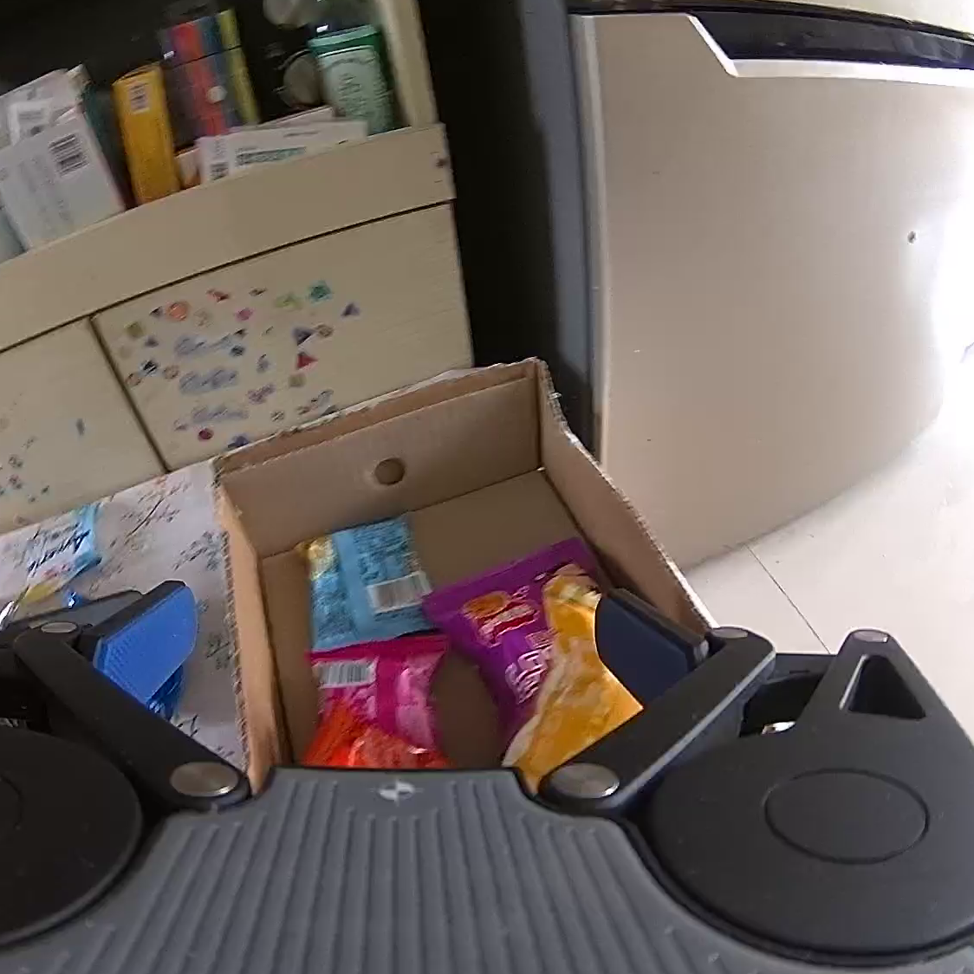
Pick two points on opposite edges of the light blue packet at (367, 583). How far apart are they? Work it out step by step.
Real span ≈ 6.3 cm
Edges: (310, 597), (423, 570)
Span in the image = sqrt((423 - 310)^2 + (597 - 570)^2) = 116 px
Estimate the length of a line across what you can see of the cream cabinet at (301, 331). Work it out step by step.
Real span ≈ 26.5 cm
Edges: (128, 393), (458, 276)
Span in the image = sqrt((458 - 128)^2 + (393 - 276)^2) = 350 px
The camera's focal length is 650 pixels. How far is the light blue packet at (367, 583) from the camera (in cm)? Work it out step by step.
Distance from the camera = focal length * real span / span in the image = 650 * 6.3 / 116 = 35.3 cm
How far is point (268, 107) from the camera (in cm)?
43.9
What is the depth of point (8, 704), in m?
0.075
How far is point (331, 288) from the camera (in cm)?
45.5
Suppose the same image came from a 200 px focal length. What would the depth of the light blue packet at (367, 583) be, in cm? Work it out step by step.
Distance from the camera = focal length * real span / span in the image = 200 * 6.3 / 116 = 10.9 cm
